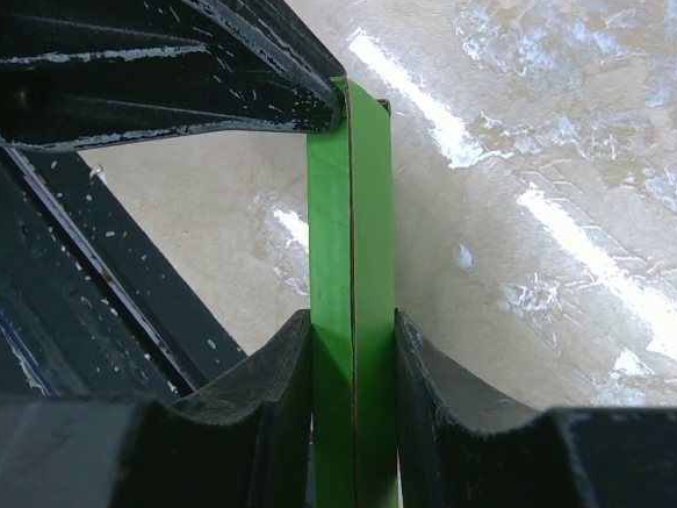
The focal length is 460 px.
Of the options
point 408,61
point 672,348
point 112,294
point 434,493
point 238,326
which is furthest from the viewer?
point 112,294

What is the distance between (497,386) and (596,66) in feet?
0.453

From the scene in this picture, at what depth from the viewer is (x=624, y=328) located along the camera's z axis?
6.91 inches

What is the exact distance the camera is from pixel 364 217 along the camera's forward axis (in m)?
0.121

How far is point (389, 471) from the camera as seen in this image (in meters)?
0.119

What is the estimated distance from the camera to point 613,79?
0.591ft

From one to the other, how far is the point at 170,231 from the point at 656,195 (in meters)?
0.225

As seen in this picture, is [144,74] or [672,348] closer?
[144,74]

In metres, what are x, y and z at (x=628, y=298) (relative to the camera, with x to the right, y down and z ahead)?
(0.116, 0.018, 0.175)

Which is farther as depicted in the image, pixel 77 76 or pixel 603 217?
pixel 603 217

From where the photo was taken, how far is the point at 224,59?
0.104 meters

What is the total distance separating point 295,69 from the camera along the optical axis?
4.18 inches

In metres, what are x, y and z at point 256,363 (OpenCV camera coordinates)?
(-0.017, 0.023, 0.097)

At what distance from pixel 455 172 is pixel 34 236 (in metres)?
0.239

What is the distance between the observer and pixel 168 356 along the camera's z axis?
246 mm

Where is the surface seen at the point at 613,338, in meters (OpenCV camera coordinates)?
(0.110, 0.034, 0.176)

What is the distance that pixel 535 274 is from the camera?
0.613 ft

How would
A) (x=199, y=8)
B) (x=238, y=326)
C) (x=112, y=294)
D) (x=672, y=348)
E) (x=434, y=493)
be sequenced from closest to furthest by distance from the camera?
1. (x=434, y=493)
2. (x=199, y=8)
3. (x=672, y=348)
4. (x=238, y=326)
5. (x=112, y=294)

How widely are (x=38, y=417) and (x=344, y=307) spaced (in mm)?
89

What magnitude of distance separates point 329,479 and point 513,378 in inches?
4.19

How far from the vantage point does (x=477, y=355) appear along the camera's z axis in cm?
19.3

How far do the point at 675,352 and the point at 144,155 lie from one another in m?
0.265
